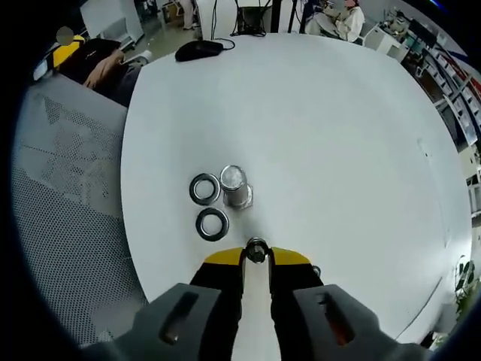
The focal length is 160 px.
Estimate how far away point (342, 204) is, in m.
0.164
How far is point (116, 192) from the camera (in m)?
0.182
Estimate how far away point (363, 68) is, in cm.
28.1
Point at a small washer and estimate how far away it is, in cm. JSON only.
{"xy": [209, 210], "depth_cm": 16.0}
